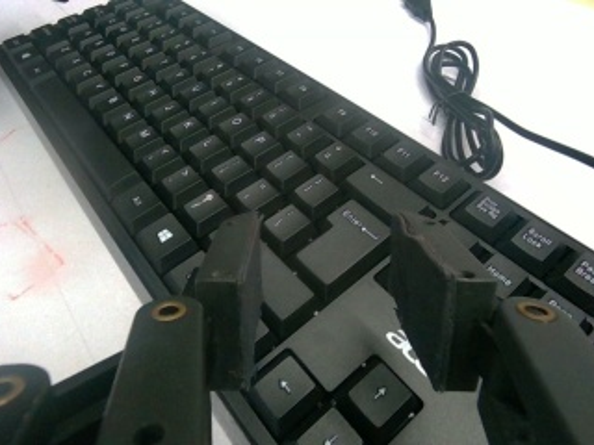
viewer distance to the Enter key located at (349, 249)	5.6in
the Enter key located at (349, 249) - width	0.8in
